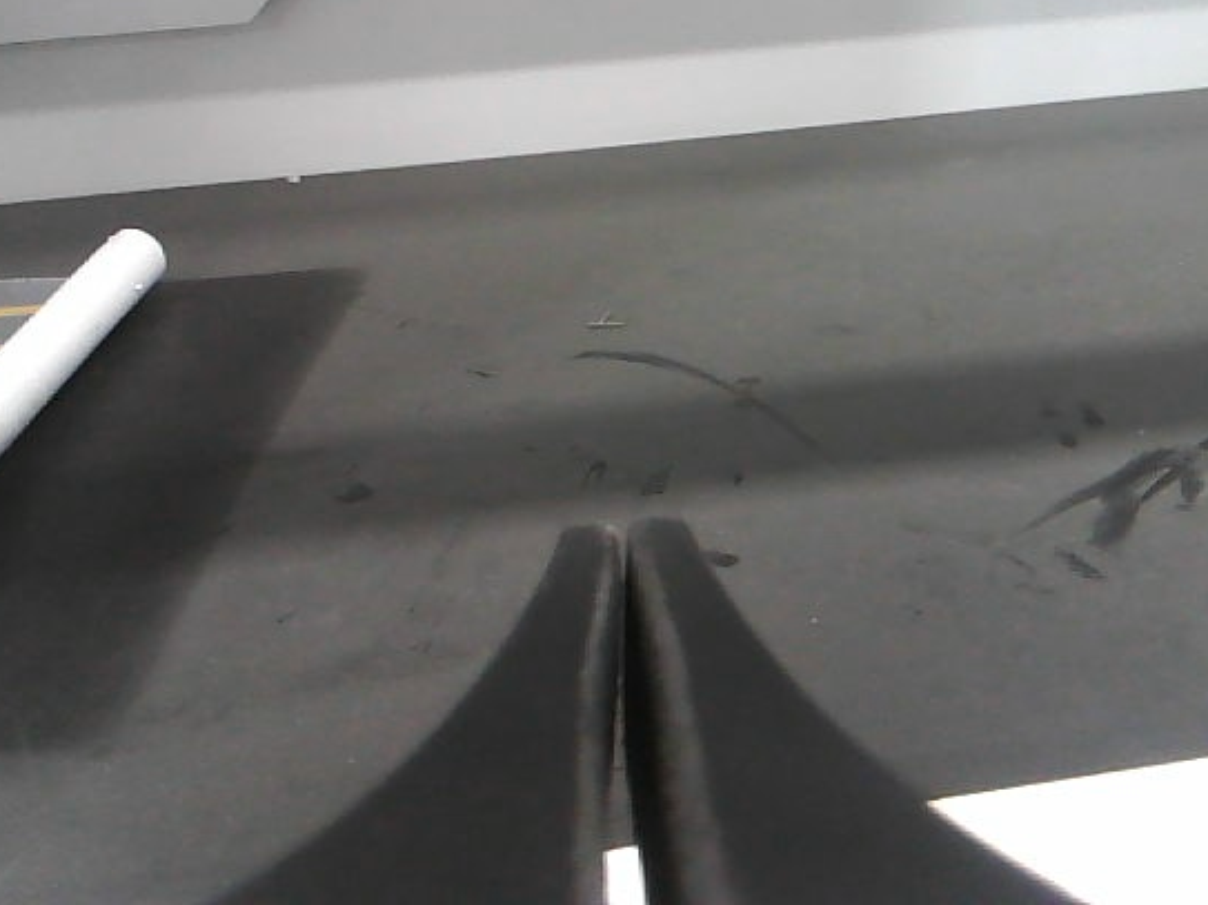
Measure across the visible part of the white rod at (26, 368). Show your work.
Physical span ≈ 3.2 cm
Endpoints: (3, 347), (54, 392)
Apparent span = √((54 − 3)² + (392 − 347)²) = 68 px
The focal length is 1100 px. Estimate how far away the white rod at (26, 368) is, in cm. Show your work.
Distance = focal length × physical span / apparent span = 1100 × 3.2 / 68 = 51.8 cm
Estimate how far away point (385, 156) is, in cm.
94.0
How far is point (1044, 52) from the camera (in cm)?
97.6
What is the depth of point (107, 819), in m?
0.32
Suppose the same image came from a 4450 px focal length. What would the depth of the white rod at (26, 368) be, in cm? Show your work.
Distance = focal length × physical span / apparent span = 4450 × 3.2 / 68 = 209.4 cm
